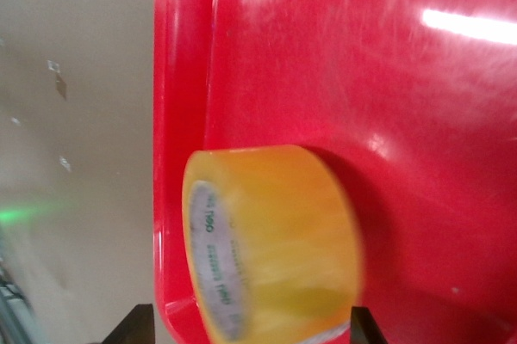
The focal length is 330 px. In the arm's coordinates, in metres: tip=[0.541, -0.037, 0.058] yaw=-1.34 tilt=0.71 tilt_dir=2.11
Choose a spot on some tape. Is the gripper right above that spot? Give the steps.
Tape: pixel (272, 248)
Spot straight below the gripper: (255, 314)
Gap right in the picture ≈ 0.020 m
Gap up in the picture ≈ 0.047 m
Picture right, in the arm's axes = (cos(yaw), sin(yaw)) = (cos(-1.34), sin(-1.34)) = (0.229, -0.973)
Picture up, in the arm's axes = (-sin(yaw), cos(yaw)) = (0.973, 0.229)
Move = gap right * picture right + gap up * picture up = 0.020 * (0.229, -0.973) + 0.047 * (0.973, 0.229) = (0.050, -0.009) m
Goal = tip + move = (0.541, -0.037) + (0.050, -0.009) = (0.591, -0.046) m
Length of the move = sqrt(0.050^2 + (-0.009)^2) = 0.051 m
Lined up (within 0.02 m)? 0.051 >= 0.02, so no
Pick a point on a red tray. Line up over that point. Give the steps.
Red tray: pixel (426, 109)
Spot straight below the gripper: (255, 314)
Gap right in the picture ≈ 0.052 m
Gap up in the picture ≈ 0.097 m
Picture right, in the arm's axes = (cos(yaw), sin(yaw)) = (cos(-1.34), sin(-1.34)) = (0.229, -0.973)
Picture up, in the arm's axes = (-sin(yaw), cos(yaw)) = (0.973, 0.229)
Move = gap right * picture right + gap up * picture up = 0.052 * (0.229, -0.973) + 0.097 * (0.973, 0.229) = (0.106, -0.028) m
Goal = tip + move = (0.541, -0.037) + (0.106, -0.028) = (0.647, -0.065) m
Length of the move = sqrt(0.106^2 + (-0.028)^2) = 0.110 m
Lined up before the move (within 0.02 m)? 0.110 >= 0.02, so no
